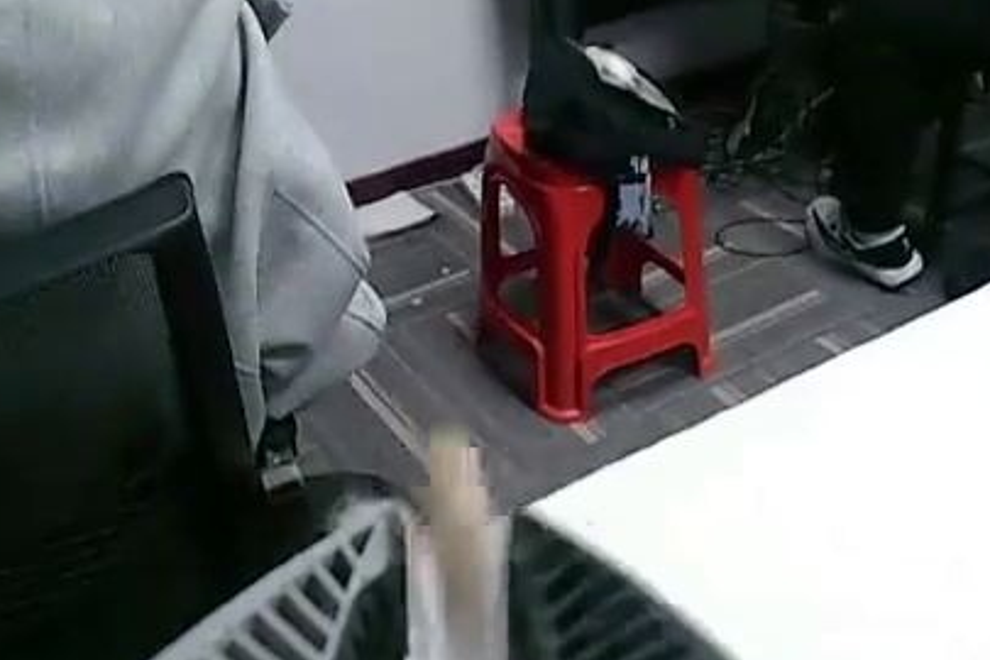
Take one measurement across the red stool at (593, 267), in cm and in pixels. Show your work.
Actual span ≈ 36.4 cm
Opposite edges: (482, 267), (702, 267)
Apparent span = 702 − 482 = 220 px
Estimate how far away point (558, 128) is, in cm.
159.7
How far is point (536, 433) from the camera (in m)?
1.749
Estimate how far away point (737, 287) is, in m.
2.025
